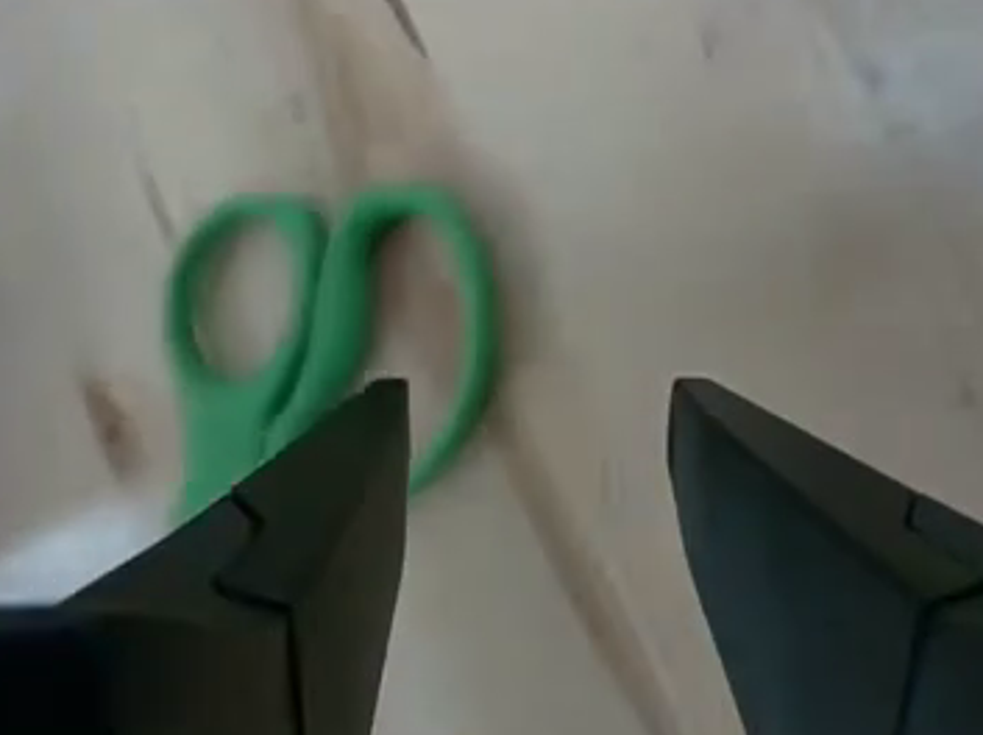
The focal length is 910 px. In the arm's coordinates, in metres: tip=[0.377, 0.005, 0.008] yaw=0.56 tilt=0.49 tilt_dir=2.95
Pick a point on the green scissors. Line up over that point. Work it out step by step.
Green scissors: pixel (252, 413)
Where the gripper would land: (589, 386)
Offset right in the picture: about -0.054 m
Offset up in the picture: about -0.007 m
Picture right, in the arm's axes = (cos(yaw), sin(yaw)) = (cos(0.56), sin(0.56)) = (0.847, 0.531)
Picture up, in the arm's axes = (-sin(yaw), cos(yaw)) = (-0.531, 0.847)
Move = offset right * picture right + offset up * picture up = -0.054 * (0.847, 0.531) + (-0.007) * (-0.531, 0.847) = (-0.042, -0.035) m
Target = tip + move = (0.377, 0.005) + (-0.042, -0.035) = (0.335, -0.030) m
Length of the move = sqrt((-0.042)^2 + (-0.035)^2) = 0.055 m
Lined up before the move (within 0.02 m)? 0.055 >= 0.02, so no
